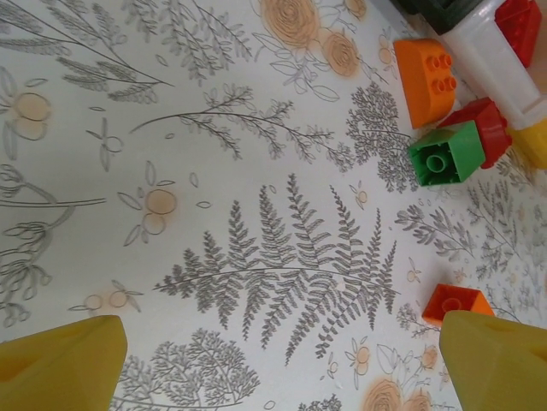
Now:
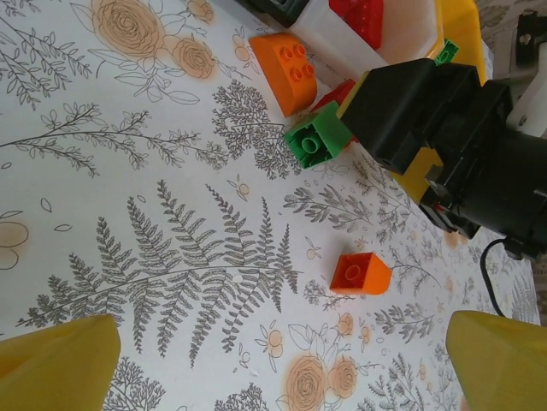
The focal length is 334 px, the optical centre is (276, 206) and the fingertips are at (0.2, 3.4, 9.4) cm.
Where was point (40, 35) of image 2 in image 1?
[216, 14]
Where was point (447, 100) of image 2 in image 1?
out of view
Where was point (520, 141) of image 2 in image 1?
out of view
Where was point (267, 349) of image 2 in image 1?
[353, 364]
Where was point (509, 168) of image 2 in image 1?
out of view
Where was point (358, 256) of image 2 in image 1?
[461, 290]
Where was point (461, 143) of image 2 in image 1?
out of view
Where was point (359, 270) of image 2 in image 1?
[460, 305]
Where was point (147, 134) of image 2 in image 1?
[288, 125]
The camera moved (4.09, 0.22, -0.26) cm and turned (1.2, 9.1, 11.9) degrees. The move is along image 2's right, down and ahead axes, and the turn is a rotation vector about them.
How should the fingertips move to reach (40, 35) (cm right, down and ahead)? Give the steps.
Match in image 1: (216, 14)
Lens distortion: small
Without the rotation = (216, 14) rotated by (-1.2, -9.1, -11.9) degrees = (121, 36)
Shift in x = 121 - 40 = 81 px
Pixels from centre = 121 - 276 = -155 px
Depth = (focal length * move right - pixels from centre * move ahead) / shift = (334 * 4.09 - (-155) * (-0.26)) / 81 = (1366.06 - 40.3) / 81 = 1325.76 / 81 = 16.4 cm
Right of the camera: about -11.7 cm
Down from the camera: about -8.5 cm
Offset = (right, down, depth) - fingertips = (-11.7, -8.5, 16.4) - (0.2, 3.4, 9.4) = (-11.9, -11.9, 7.0) cm
Is that point where the fingertips would close? no
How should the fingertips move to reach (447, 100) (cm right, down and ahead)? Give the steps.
Match in image 1: out of view, so can't triangulate
Estimated depth: about 17.4 cm
Right of the camera = (x - centre x) * depth / focal length = (447 - 276) * 17.4 / 334 = 8.9 cm
Down from the camera = (y - centre y) * depth / focal length = (100 - 206) * 17.4 / 334 = -5.5 cm
Offset = (right, down, depth) - fingertips = (8.9, -5.5, 17.4) - (0.2, 3.4, 9.4) = (8.7, -8.9, 8.0) cm
Is that point where the fingertips would close? no
